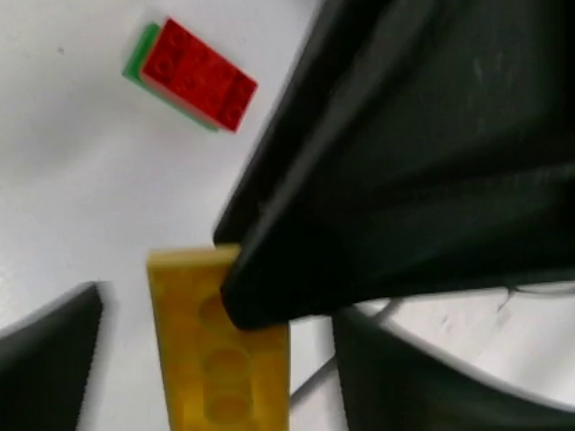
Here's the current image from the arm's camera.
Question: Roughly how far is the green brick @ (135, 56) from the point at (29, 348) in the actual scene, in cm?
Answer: I'd say 21.0 centimetres.

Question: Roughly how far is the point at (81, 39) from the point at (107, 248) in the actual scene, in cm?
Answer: I'd say 11.1 centimetres.

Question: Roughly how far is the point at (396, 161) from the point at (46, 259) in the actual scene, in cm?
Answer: I'd say 23.2 centimetres.

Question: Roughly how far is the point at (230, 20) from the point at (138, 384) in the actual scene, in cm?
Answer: I'd say 22.6 centimetres.

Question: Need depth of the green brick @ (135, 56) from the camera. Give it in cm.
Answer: Roughly 28.8 centimetres from the viewpoint.

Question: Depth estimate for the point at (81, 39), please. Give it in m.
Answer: Depth: 0.270 metres.

